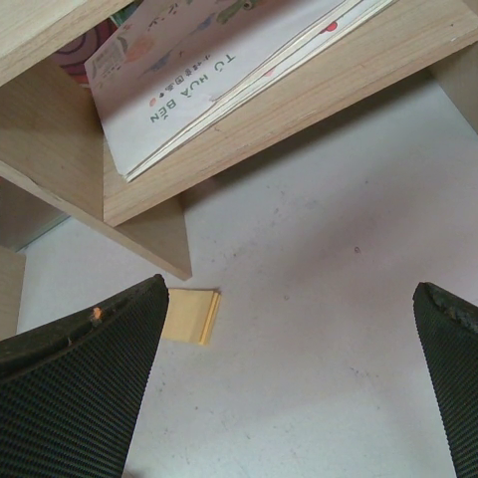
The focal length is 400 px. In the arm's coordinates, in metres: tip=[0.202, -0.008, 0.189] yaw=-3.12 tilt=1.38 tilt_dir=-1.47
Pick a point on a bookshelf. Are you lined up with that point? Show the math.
Bookshelf: at (40, 134)
Going straight down, the gripper lands at: (383, 371)
Error right in the picture ≈ -0.201 m
Error up in the picture ≈ 0.147 m
Picture right, in the arm's axes = (cos(yaw), sin(yaw)) = (cos(-3.12), sin(-3.12)) = (-1.000, -0.022)
Picture up, in the arm's axes = (-sin(yaw), cos(yaw)) = (0.022, -1.000)
Move = error right × picture right + error up × picture up = -0.201 × (-1.000, -0.022) + 0.147 × (0.022, -1.000) = (0.204, -0.143) m
Target = tip + move = (0.202, -0.008) + (0.204, -0.143) = (0.406, -0.151) m
Distance to move = √(0.204² + (-0.143)²) = 0.249 m
Lined up (within 0.02 m)? 0.249 ≥ 0.02, so no
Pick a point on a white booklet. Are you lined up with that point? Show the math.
White booklet: at (186, 60)
Going straight down, the gripper lands at: (383, 371)
Error right in the picture ≈ -0.113 m
Error up in the picture ≈ 0.231 m
Picture right, in the arm's axes = (cos(yaw), sin(yaw)) = (cos(-3.12), sin(-3.12)) = (-1.000, -0.022)
Picture up, in the arm's axes = (-sin(yaw), cos(yaw)) = (0.022, -1.000)
Move = error right × picture right + error up × picture up = -0.113 × (-1.000, -0.022) + 0.231 × (0.022, -1.000) = (0.118, -0.229) m
Target = tip + move = (0.202, -0.008) + (0.118, -0.229) = (0.320, -0.237) m
Distance to move = √(0.118² + (-0.229)²) = 0.258 m
Lined up (within 0.02 m)? 0.258 ≥ 0.02, so no
